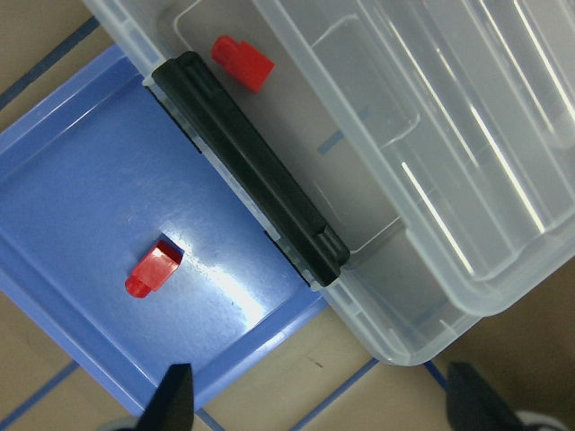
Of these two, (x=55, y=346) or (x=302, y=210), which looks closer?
(x=302, y=210)

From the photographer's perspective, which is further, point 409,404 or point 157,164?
point 409,404

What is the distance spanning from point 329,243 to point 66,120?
28.3 cm

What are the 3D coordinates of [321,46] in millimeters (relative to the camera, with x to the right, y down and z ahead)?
(31, -175, 430)

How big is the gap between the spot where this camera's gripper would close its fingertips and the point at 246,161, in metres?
0.151

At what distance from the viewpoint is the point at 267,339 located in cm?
45.3

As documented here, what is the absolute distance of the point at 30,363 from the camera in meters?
0.436

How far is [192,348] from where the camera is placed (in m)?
0.463

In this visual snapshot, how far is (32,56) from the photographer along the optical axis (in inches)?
15.30

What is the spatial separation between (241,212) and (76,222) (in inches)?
6.51

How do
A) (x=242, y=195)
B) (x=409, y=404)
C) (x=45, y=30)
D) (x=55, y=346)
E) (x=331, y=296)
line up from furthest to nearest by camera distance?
(x=409, y=404)
(x=55, y=346)
(x=45, y=30)
(x=331, y=296)
(x=242, y=195)

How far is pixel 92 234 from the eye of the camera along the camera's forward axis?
42.4cm

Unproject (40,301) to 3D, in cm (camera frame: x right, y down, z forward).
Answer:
(-24.8, 8.6, 41.1)

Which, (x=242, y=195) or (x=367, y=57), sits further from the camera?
(x=367, y=57)

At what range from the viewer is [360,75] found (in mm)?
442

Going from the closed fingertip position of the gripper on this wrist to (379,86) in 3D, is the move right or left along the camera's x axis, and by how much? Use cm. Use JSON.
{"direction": "right", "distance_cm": 8.3}

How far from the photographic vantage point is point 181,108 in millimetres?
259

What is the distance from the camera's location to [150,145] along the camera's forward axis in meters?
0.418

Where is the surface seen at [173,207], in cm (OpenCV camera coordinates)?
(-12.3, -0.7, 43.4)

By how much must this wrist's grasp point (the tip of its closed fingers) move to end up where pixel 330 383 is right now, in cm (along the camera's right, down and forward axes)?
(3.5, 14.6, 34.1)

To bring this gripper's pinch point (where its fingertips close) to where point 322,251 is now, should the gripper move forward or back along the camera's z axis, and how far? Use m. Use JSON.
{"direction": "forward", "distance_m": 0.126}

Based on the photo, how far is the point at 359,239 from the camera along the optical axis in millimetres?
474

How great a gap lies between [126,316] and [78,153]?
0.176m

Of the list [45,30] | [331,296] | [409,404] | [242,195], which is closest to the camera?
[242,195]

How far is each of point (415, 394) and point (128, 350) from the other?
1.153 ft

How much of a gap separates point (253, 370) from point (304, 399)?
0.242ft

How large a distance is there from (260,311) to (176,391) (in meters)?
0.350
